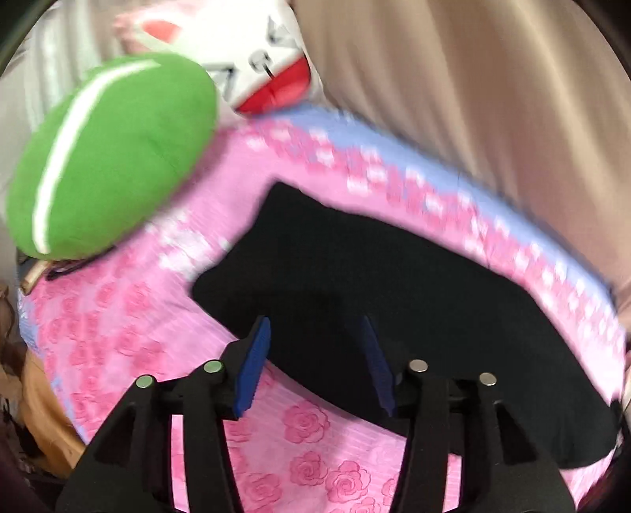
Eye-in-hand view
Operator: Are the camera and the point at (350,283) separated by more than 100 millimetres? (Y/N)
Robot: Y
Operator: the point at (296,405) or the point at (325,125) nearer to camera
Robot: Of the point at (296,405) and the point at (325,125), the shallower in depth is the point at (296,405).
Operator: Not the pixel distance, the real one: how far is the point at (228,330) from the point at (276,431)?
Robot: Measured point to point, the point at (228,330) and the point at (276,431) are 95 millimetres apart.
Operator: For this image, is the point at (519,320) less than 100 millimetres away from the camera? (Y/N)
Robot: N
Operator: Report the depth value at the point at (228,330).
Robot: The point at (228,330) sits 195 millimetres from the camera.
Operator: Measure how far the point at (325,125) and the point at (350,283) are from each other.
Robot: The 3D distance between the point at (325,125) and the point at (350,283) comes to 365 millimetres.
